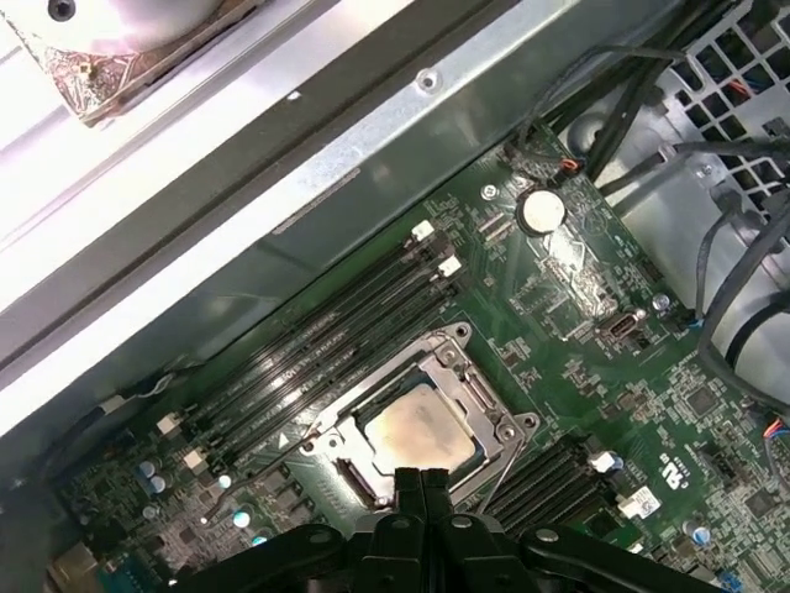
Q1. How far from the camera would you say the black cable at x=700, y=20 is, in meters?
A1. ~0.218 meters

